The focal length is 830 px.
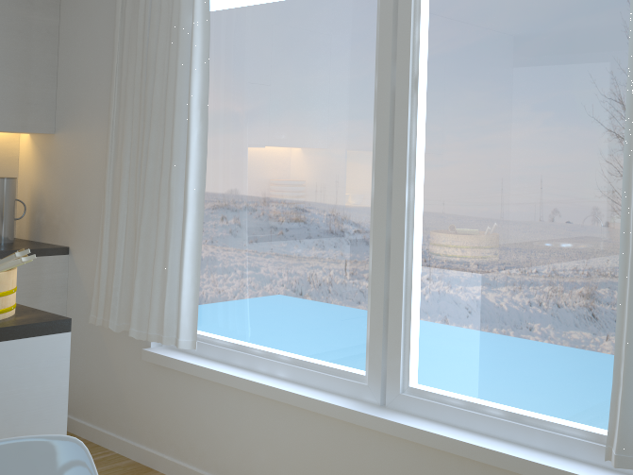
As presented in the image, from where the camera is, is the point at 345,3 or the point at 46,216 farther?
the point at 46,216

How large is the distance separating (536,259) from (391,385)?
764mm

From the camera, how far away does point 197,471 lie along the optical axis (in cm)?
383

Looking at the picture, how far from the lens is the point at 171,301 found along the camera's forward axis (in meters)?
3.78

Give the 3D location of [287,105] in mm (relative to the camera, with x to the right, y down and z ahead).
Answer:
(-124, -557, 3505)

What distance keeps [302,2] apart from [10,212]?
2186mm

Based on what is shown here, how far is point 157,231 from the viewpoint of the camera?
12.6ft

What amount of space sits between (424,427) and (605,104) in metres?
1.25

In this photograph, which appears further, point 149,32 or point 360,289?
point 149,32

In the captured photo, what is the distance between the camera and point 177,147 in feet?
12.3

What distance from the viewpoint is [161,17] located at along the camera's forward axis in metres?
3.80

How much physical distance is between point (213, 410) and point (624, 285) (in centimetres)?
199

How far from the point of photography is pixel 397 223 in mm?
3079

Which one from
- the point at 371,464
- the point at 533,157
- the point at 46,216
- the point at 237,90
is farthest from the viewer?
the point at 46,216

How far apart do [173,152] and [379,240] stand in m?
1.13

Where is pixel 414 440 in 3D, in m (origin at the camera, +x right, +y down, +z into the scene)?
(0.34, 0.69, 2.93)

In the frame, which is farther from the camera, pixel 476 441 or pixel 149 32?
pixel 149 32

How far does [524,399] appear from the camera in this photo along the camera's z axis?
2786 millimetres

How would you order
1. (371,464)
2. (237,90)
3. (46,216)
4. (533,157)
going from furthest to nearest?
(46,216) → (237,90) → (371,464) → (533,157)

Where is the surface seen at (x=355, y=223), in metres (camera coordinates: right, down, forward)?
(0.15, -0.06, 3.27)

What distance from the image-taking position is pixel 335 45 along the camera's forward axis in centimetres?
330

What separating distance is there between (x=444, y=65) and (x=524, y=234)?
26.6 inches

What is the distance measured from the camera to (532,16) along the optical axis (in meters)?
2.68
